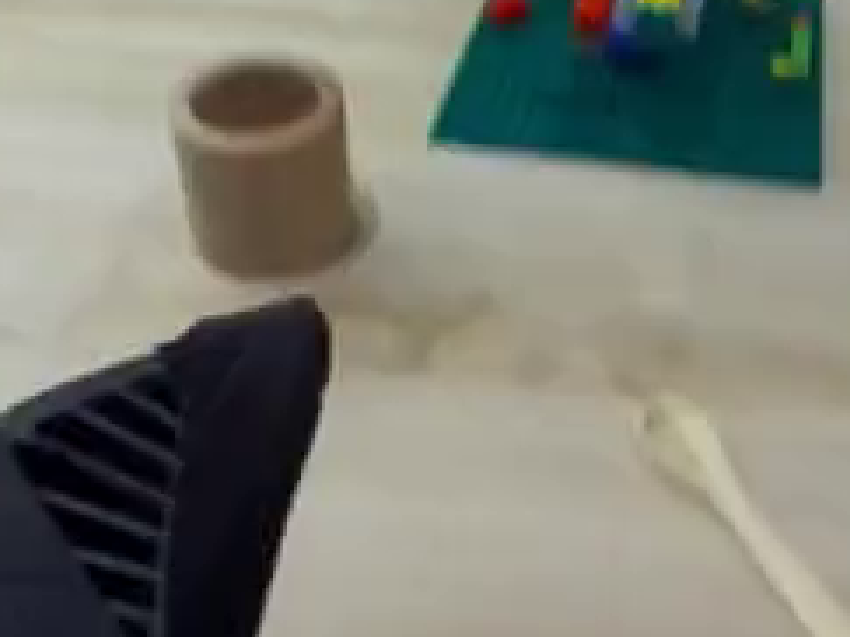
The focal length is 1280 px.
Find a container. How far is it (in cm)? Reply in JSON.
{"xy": [260, 166], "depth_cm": 42.3}
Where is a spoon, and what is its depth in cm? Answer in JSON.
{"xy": [753, 530], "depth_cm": 37.6}
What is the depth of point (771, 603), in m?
0.363
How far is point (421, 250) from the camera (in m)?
0.472
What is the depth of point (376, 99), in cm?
54.6
